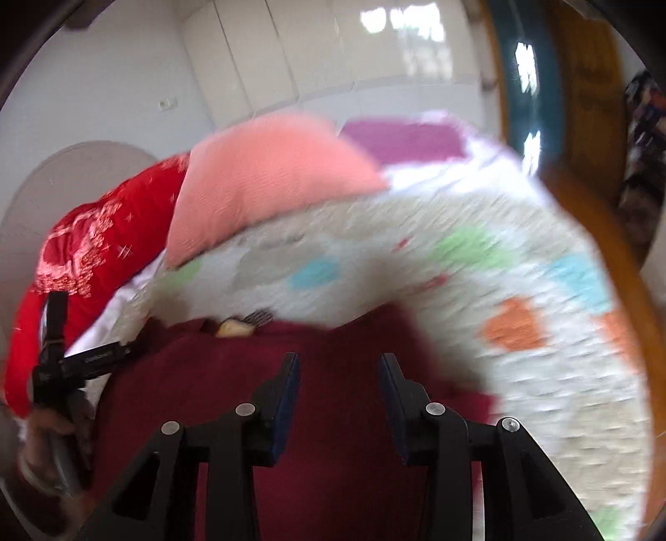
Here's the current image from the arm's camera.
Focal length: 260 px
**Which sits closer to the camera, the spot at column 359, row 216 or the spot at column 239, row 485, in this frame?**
The spot at column 239, row 485

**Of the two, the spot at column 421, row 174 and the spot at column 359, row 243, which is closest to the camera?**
The spot at column 359, row 243

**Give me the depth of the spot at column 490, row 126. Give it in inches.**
60.2 inches

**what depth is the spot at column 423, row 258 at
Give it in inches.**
9.9 inches

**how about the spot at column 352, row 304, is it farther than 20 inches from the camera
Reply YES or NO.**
NO

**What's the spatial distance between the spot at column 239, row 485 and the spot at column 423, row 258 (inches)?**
9.9 inches

